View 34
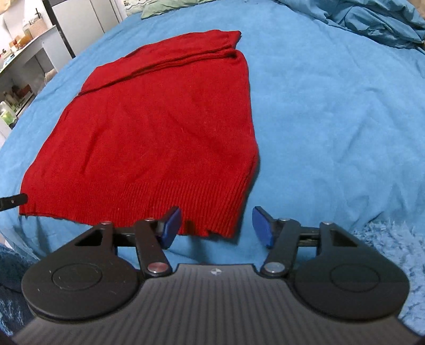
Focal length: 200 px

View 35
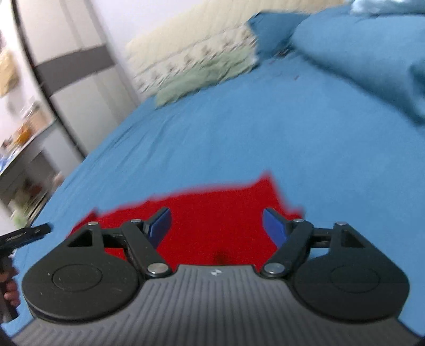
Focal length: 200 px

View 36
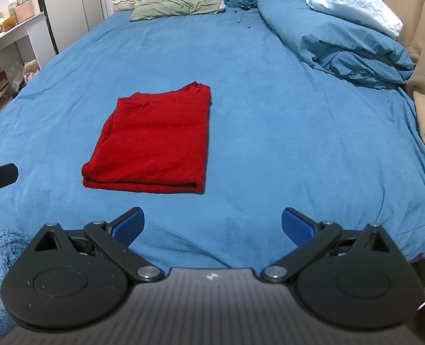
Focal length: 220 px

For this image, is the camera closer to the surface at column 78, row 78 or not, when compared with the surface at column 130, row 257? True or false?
false

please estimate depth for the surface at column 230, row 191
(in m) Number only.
0.371

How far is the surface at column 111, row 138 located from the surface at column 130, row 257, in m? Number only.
0.379

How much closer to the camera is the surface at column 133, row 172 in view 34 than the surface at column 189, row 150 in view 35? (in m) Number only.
0.243

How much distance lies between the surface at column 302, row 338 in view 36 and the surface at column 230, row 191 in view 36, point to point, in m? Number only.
0.337

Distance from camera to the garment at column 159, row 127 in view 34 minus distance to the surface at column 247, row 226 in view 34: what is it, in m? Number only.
0.095

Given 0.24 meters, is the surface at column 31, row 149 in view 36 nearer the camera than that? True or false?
false

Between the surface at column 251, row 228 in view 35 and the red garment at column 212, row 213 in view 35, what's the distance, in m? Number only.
0.065

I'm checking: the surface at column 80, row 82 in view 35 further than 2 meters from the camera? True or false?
false

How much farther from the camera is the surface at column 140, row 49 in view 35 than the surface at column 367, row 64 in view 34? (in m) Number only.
1.065

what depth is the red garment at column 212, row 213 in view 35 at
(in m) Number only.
0.266

